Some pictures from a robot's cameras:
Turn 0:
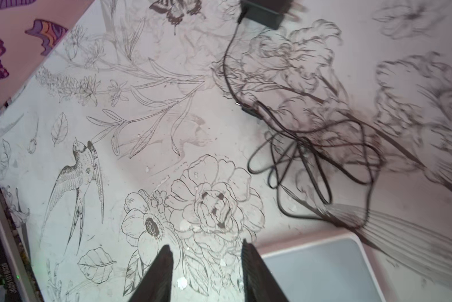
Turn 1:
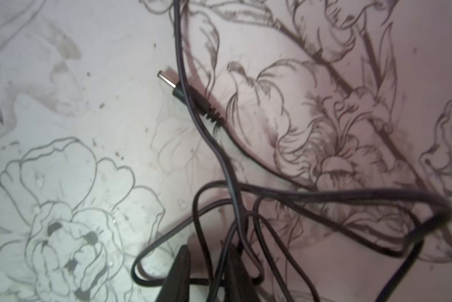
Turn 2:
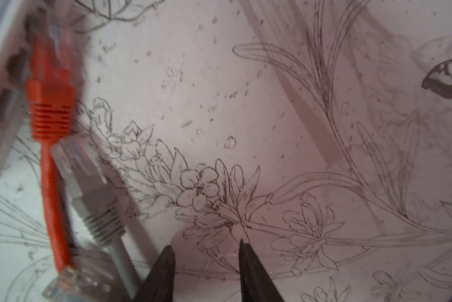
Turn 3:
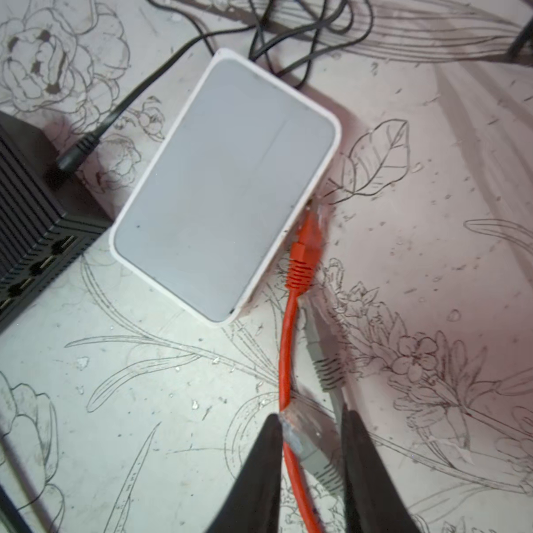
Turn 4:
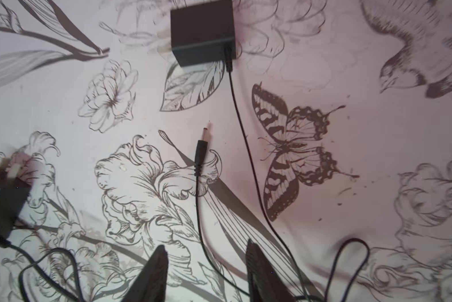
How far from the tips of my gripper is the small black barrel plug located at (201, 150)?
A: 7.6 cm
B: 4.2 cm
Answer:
A
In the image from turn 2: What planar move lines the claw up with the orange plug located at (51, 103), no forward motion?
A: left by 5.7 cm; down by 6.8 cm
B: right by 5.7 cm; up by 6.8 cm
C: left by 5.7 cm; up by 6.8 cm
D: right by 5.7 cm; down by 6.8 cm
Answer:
C
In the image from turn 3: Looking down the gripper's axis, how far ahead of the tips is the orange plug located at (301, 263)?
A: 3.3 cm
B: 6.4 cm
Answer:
B
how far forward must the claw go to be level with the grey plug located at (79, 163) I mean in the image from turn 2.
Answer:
0.6 cm
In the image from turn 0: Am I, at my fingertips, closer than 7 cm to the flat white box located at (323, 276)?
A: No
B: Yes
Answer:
A
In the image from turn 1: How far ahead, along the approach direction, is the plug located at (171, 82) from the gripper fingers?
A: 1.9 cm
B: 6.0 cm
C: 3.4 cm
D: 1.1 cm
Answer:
C
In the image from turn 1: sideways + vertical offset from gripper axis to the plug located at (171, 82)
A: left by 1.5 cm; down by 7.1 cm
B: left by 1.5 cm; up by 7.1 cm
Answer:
B
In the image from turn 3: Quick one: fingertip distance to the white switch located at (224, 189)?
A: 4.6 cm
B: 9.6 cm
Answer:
B
